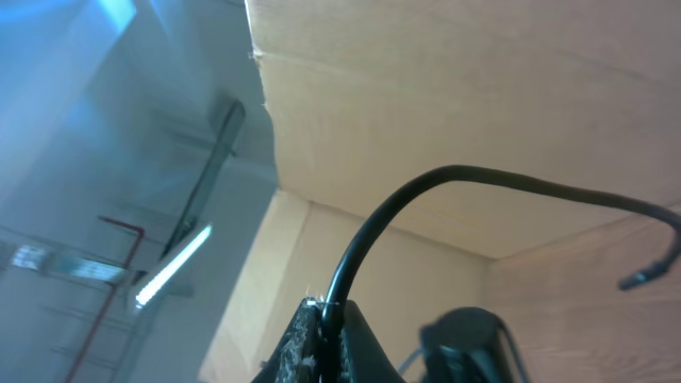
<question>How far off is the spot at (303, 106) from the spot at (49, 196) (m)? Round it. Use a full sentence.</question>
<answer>Measured in 3D, the distance from the spot at (49, 196) to the spot at (303, 106) is 3.4 m.</answer>
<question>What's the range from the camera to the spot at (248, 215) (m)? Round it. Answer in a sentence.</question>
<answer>The camera's distance to the spot at (248, 215) comes out to 4.3 m.</answer>
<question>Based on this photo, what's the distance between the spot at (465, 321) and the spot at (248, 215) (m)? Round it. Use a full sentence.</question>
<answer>The direct distance between the spot at (465, 321) and the spot at (248, 215) works out to 4.2 m.</answer>
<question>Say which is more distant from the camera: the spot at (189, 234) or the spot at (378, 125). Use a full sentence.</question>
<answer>Comparing the spot at (378, 125) and the spot at (189, 234), the more distant object is the spot at (189, 234).</answer>
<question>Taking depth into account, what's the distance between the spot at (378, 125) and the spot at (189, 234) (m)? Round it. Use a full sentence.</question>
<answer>The distance from the spot at (378, 125) to the spot at (189, 234) is 3.8 m.</answer>
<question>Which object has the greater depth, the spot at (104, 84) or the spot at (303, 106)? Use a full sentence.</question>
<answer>Of the spot at (104, 84) and the spot at (303, 106), the one with the larger depth is the spot at (104, 84).</answer>
